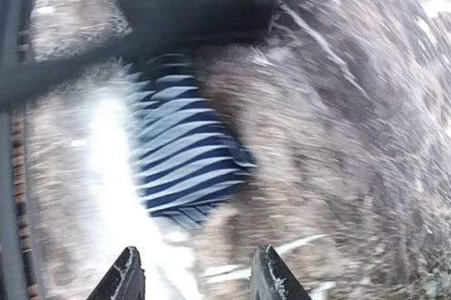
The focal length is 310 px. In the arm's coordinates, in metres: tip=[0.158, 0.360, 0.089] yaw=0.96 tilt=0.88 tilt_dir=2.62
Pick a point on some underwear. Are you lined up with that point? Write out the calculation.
Underwear: pixel (181, 154)
Going straight down, the gripper lands at: (212, 263)
Offset right in the picture ≈ -0.015 m
Offset up in the picture ≈ 0.062 m
Picture right, in the arm's axes = (cos(yaw), sin(yaw)) = (cos(0.96), sin(0.96)) = (0.574, 0.819)
Picture up, in the arm's axes = (-sin(yaw), cos(yaw)) = (-0.819, 0.574)
Move = offset right × picture right + offset up × picture up = -0.015 × (0.574, 0.819) + 0.062 × (-0.819, 0.574) = (-0.059, 0.023) m
Goal = tip + move = (0.158, 0.360) + (-0.059, 0.023) = (0.099, 0.383) m
Length of the move = √((-0.059)² + 0.023²) = 0.063 m
Lined up (within 0.02 m)? 0.063 ≥ 0.02, so no
